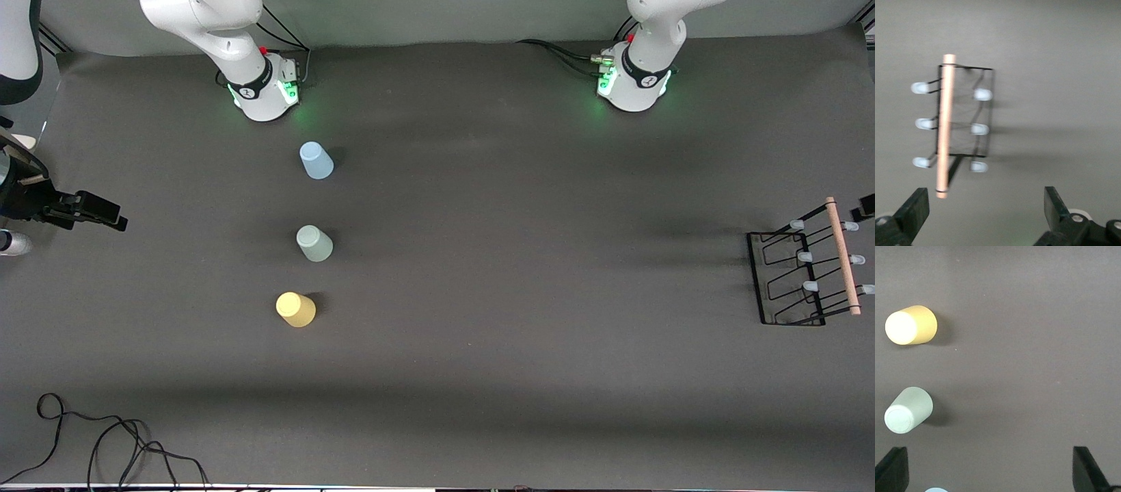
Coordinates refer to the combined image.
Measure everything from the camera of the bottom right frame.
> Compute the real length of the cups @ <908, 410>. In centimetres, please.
I'd put the cups @ <908, 410> at 10.2 centimeters.
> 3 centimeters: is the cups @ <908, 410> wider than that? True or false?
true
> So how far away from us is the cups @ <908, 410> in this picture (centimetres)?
50.8 centimeters.
